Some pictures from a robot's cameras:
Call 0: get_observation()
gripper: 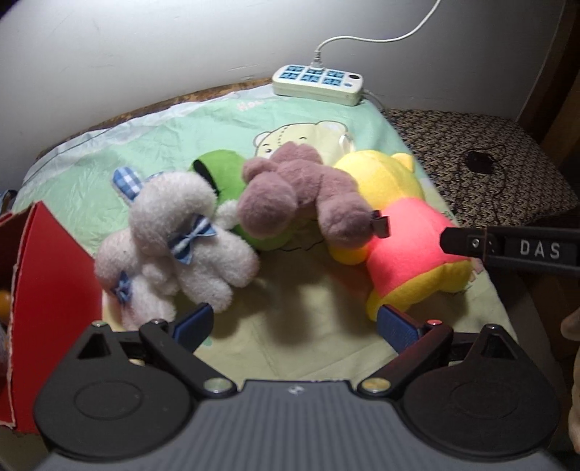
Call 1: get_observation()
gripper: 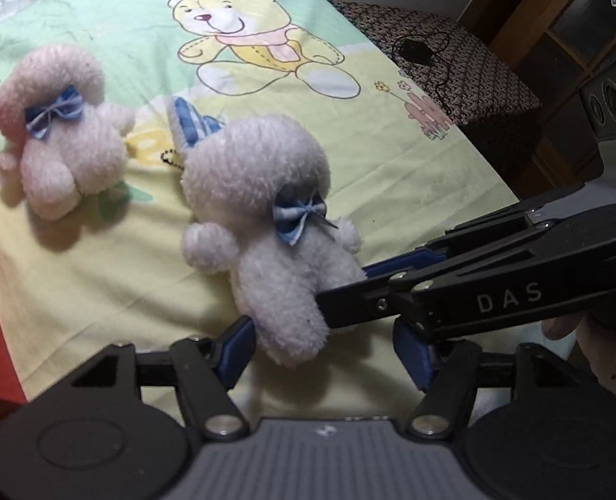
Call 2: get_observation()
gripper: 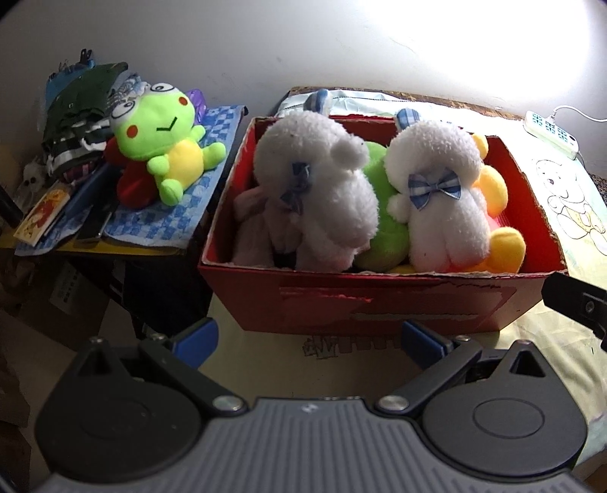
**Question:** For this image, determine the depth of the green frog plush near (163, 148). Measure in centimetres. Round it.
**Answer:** approx. 36 centimeters

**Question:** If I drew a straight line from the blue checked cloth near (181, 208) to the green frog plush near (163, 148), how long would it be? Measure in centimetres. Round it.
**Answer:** approx. 10 centimeters

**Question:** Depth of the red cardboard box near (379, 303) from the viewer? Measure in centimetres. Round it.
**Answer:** approx. 20 centimeters

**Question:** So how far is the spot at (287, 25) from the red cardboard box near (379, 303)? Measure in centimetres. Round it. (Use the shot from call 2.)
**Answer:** approx. 64 centimeters

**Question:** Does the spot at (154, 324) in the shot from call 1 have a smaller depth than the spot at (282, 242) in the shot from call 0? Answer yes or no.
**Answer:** yes

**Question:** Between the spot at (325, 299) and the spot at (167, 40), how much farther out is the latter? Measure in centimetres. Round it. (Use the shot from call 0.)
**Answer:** approx. 12 centimeters

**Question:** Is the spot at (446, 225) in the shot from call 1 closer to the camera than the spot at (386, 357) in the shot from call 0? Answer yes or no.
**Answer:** no

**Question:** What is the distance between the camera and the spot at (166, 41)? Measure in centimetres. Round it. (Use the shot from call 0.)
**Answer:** approx. 38 centimeters

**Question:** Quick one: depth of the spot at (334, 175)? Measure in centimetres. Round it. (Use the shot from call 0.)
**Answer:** approx. 22 centimeters

